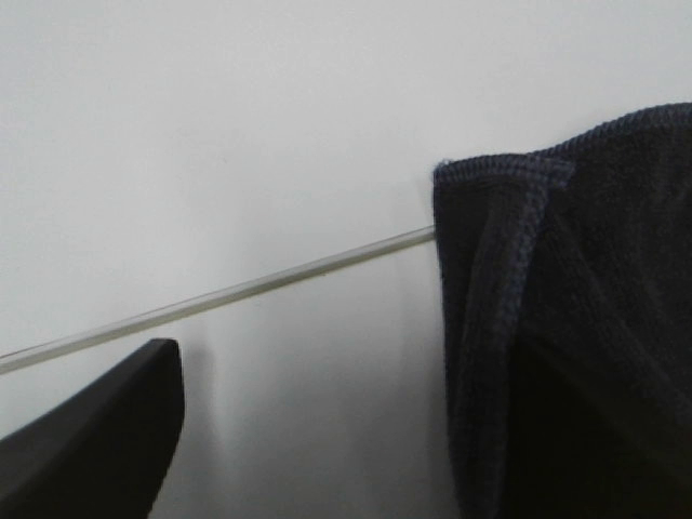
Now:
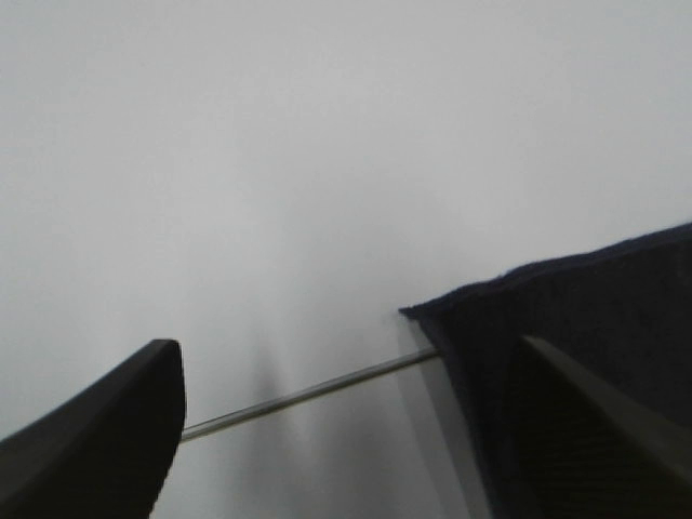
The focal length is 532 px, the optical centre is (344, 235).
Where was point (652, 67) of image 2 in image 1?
out of view
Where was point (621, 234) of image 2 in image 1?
[539, 138]
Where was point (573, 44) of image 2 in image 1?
out of view
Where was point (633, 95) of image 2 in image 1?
out of view
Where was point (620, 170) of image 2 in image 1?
[544, 66]
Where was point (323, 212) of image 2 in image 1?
[182, 112]
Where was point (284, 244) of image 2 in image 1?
[127, 150]
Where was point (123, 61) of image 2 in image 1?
out of view
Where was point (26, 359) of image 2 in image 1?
out of view
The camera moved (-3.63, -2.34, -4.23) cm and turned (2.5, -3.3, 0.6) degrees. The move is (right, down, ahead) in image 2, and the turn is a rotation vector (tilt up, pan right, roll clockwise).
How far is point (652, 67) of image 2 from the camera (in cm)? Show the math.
In image 1: out of view, so can't triangulate
Depth ≈ 25.2 cm
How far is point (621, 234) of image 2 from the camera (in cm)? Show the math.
In image 1: (539, 138)
Lens distortion: small
With the camera's turn undone = (539, 138) rotated by (-2.5, 3.3, -0.6) degrees = (572, 158)
Disparity in y = 158 − 234 = -76 px
Pixels from centre = 158 − 235 = -77 px
Depth = (focal length × move down − pixels from centre × move ahead) / disparity = (532 × (-2.34) − (-77) × (-4.23)) / (-76) = (-1244.88 − 325.71) / (-76) = -1570.59 / (-76) = 20.7 cm
